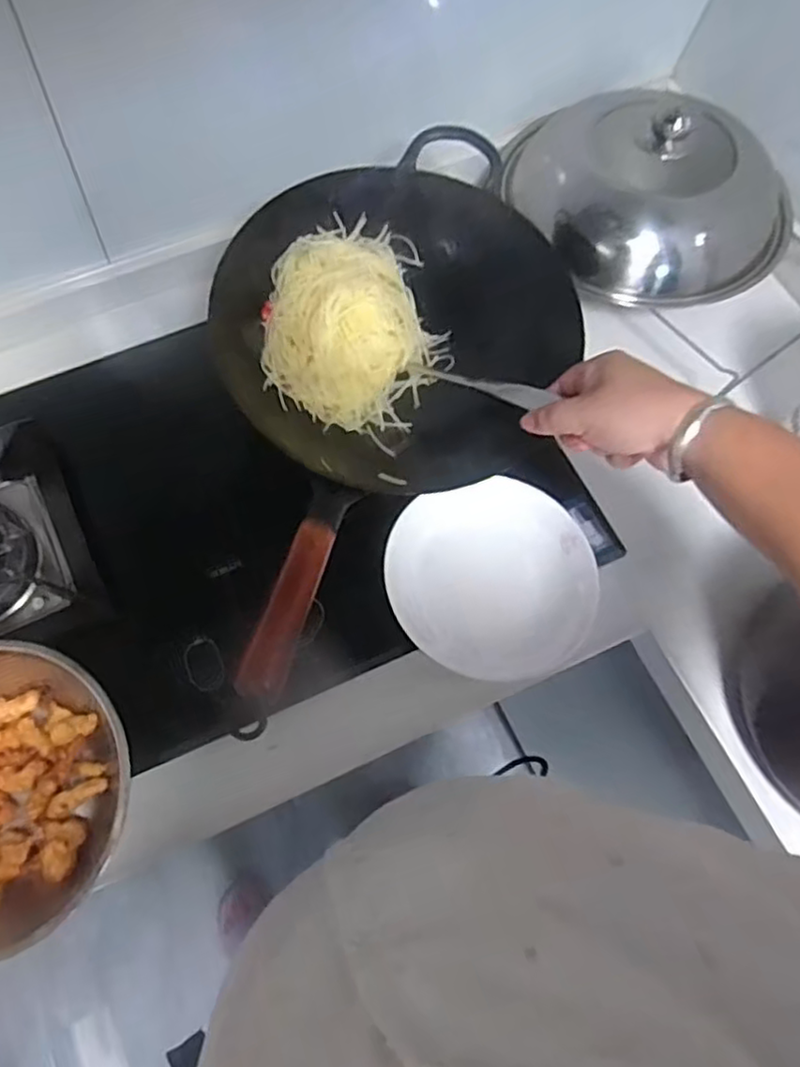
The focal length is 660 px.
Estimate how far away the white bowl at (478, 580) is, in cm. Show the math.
Opposite edges: (383, 580), (600, 580)
Real size ≈ 21.4 cm
Size in the image = 600 − 383 = 217 px
Depth = focal length × real size / size in the image = 660 × 21.4 / 217 = 65.1 cm
